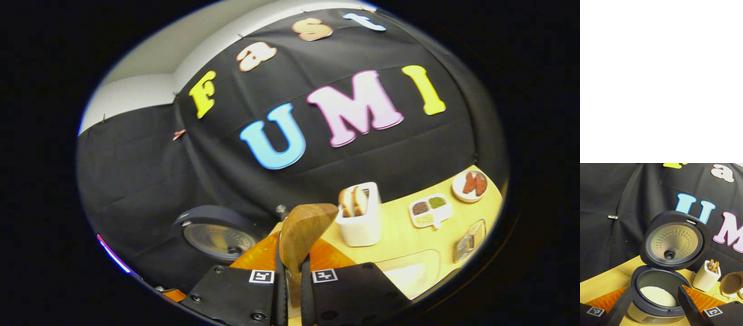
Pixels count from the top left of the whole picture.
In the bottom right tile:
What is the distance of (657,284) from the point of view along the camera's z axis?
1.409 ft

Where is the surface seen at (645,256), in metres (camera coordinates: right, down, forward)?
(-0.061, 0.054, 0.388)

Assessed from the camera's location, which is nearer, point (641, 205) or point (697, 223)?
point (697, 223)

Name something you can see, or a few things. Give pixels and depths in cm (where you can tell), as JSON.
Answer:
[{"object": "table", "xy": [604, 282], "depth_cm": 40.5}, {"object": "chopstick holder", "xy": [706, 276], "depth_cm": 55.2}, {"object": "rice cooker", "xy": [655, 303]}]

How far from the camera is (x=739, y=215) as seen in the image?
67.1 centimetres

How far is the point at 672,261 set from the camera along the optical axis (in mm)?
421

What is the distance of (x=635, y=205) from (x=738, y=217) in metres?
0.96

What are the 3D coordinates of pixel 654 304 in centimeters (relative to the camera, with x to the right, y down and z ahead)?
(-1.7, 18.3, 23.5)

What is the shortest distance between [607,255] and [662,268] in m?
0.81

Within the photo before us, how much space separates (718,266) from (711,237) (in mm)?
358

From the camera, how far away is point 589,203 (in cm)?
57.6

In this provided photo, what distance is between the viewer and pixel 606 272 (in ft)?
1.57

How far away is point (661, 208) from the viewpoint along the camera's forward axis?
870mm

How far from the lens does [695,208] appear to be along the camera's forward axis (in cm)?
79.5

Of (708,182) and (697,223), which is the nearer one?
(697,223)

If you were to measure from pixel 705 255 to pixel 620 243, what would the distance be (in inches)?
32.00

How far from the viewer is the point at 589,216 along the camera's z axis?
623mm
